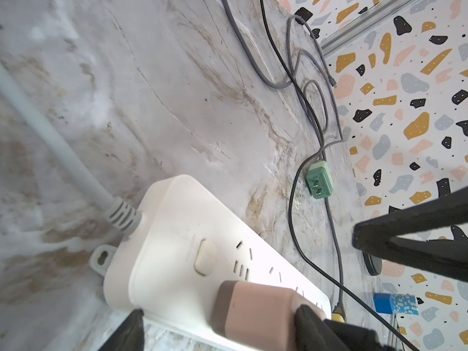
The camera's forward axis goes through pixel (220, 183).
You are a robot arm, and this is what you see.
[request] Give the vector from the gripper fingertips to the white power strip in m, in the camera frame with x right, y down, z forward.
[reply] (-0.028, -0.015, 0.000)
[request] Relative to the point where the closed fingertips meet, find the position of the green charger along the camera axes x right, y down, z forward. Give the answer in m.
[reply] (0.144, -0.071, 0.219)
